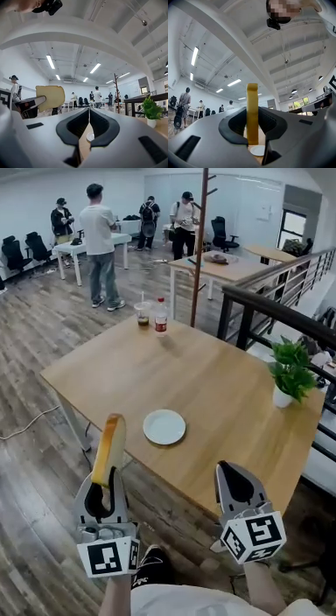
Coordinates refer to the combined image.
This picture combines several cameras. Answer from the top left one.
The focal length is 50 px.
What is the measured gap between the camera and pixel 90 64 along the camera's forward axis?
3.898 m

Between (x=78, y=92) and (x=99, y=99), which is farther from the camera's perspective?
(x=78, y=92)

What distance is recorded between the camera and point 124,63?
3.454m

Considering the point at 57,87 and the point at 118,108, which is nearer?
the point at 57,87

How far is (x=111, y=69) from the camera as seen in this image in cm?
452.9

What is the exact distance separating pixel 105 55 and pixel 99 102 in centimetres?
298.8

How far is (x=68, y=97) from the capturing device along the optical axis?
19.107 feet

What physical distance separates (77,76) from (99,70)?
253.7cm

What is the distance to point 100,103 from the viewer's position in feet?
9.032

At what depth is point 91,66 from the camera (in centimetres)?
418.3

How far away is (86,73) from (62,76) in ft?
8.817

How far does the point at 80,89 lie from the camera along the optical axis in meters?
6.337

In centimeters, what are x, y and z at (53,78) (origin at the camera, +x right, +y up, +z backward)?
(-345.6, 63.9, -545.5)

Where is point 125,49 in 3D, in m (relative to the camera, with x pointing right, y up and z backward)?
(1.326, 1.127, -1.174)

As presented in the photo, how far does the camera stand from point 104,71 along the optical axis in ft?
16.185

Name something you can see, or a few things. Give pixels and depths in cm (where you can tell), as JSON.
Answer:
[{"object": "plate", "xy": [90, 136]}, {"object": "bread", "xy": [50, 97], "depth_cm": 20.6}]

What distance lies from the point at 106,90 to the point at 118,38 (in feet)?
18.814
